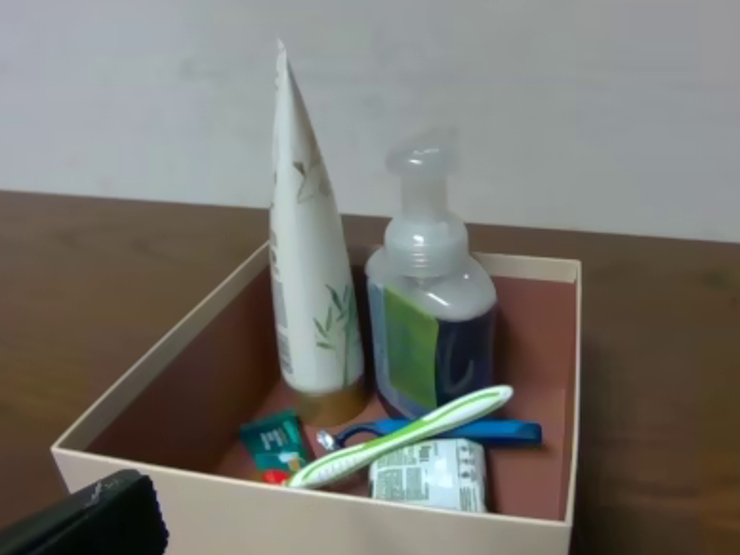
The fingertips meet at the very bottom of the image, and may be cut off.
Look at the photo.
What's the remaining forward stroke to the small labelled tube? Answer in a sentence.
The fingertips would draw even with the small labelled tube after a forward move of 15.6 centimeters.
